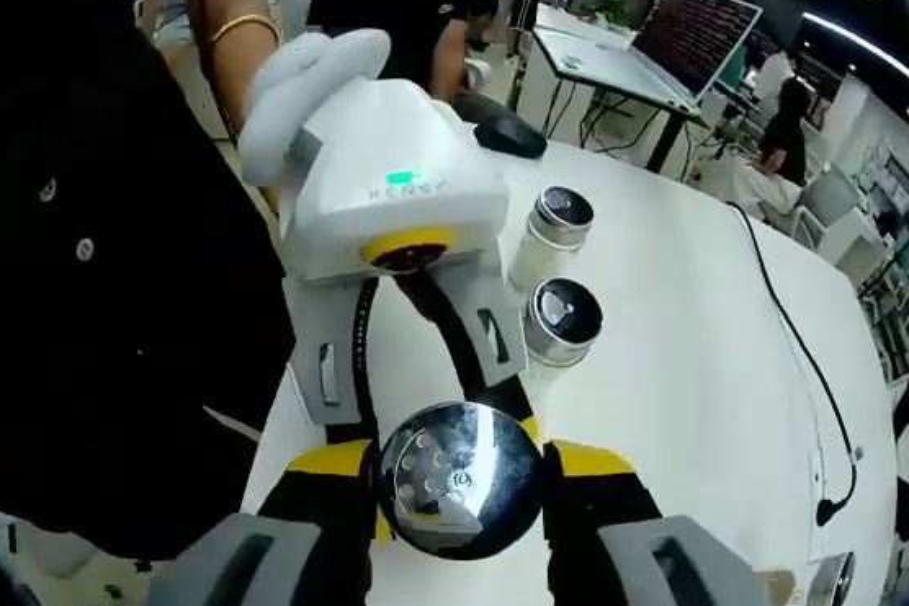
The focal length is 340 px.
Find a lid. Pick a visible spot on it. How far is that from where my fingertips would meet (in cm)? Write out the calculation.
Where the fingertips would meet: pixel (488, 430), depth ≈ 12.8 cm
Lid: pixel (568, 311), depth ≈ 17.9 cm
Ahead = object depth - fingertip depth = 17.9 - 12.8 = 5.1 cm
Right of the fingertips ≈ 4.7 cm
Down from the fingertips ≈ -4.4 cm
Total distance = sqrt(ahead^2 + right^2 + down^2) = sqrt(5.1^2 + 4.7^2 + (-4.4)^2) = 8.2 cm
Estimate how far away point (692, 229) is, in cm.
40.2
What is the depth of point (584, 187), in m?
0.41
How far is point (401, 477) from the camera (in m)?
0.10
